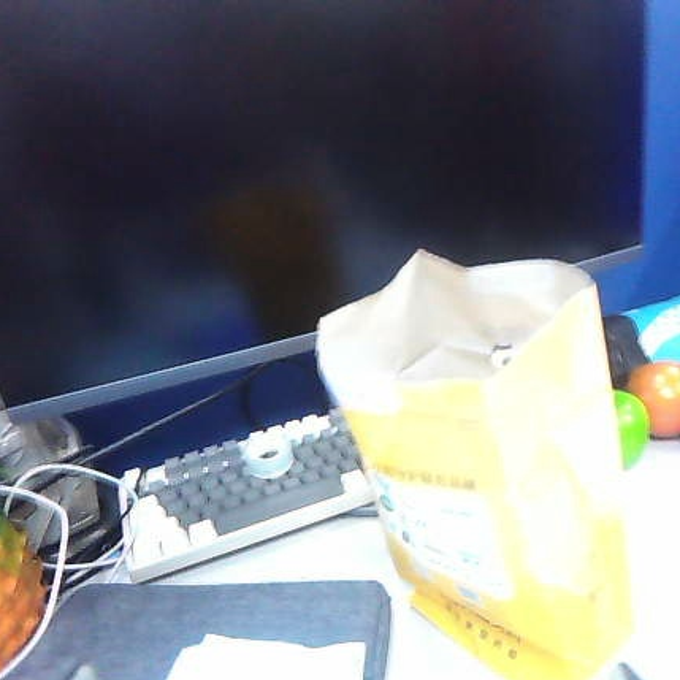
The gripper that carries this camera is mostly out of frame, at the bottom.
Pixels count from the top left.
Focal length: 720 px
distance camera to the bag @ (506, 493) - 0.373 metres
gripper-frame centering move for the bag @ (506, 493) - right by 0.054 metres, down by 0.152 metres
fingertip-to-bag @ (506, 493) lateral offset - right by 0.054 metres
